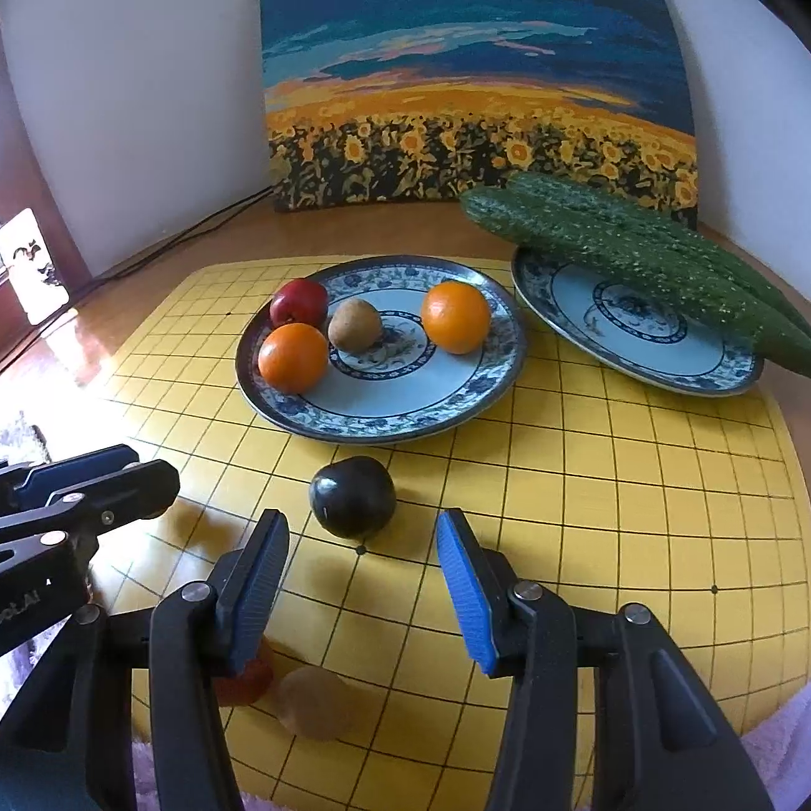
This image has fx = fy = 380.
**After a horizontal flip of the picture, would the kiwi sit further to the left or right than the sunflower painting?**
right

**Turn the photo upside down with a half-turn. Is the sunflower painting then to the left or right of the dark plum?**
left

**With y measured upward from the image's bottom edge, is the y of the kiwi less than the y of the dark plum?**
no

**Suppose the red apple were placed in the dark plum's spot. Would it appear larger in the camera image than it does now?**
yes

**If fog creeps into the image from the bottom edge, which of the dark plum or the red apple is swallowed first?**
the dark plum

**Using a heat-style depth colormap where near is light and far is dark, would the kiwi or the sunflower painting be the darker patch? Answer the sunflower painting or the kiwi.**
the sunflower painting

